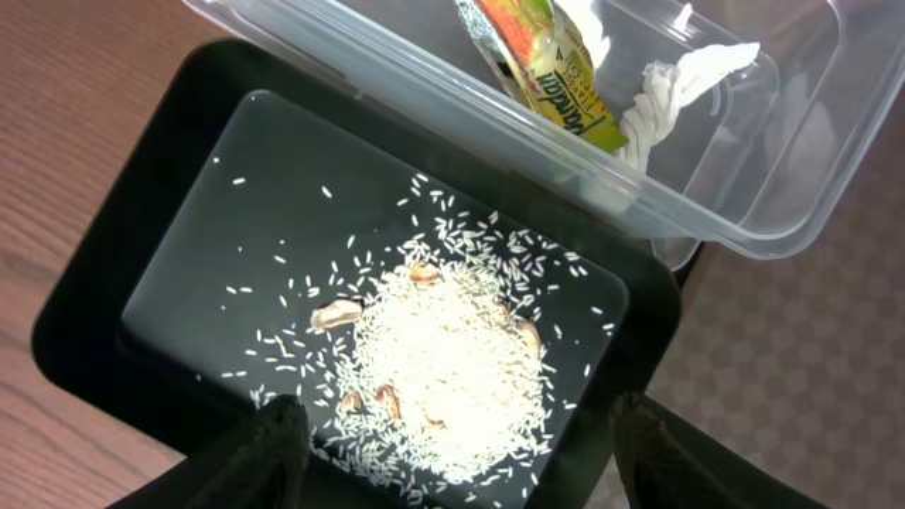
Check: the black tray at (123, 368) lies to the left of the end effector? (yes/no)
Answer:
yes
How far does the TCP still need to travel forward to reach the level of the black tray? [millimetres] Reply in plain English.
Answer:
Looks like 124 mm.
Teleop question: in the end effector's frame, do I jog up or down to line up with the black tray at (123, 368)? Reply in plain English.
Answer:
The gripper should go down.
